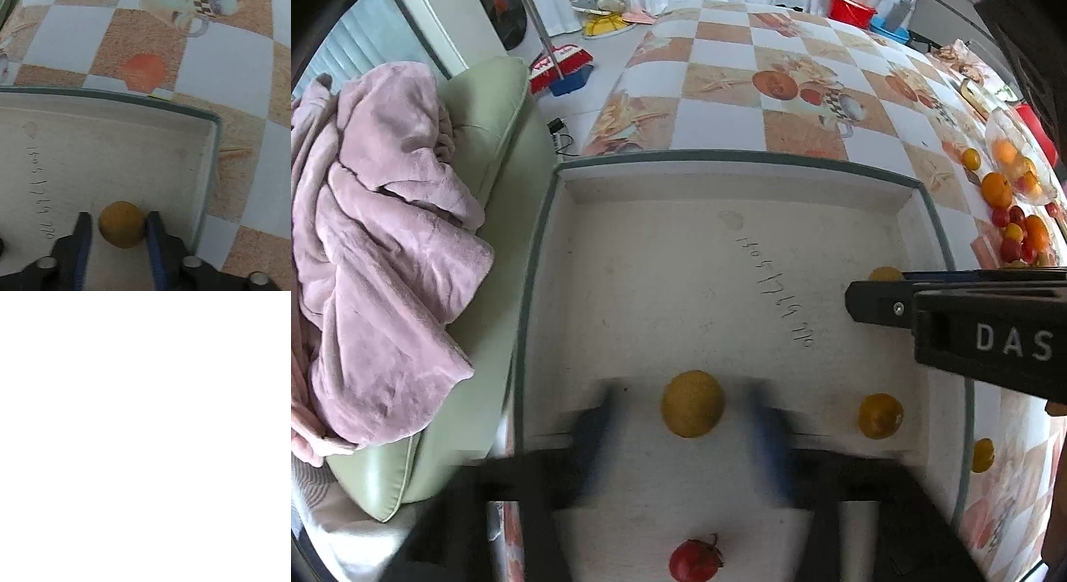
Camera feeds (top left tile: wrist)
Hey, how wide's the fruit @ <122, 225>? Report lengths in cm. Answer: About 2.3 cm.
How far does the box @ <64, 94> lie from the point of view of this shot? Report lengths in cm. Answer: About 11.6 cm.
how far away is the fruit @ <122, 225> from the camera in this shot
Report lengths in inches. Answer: About 4.3 in.
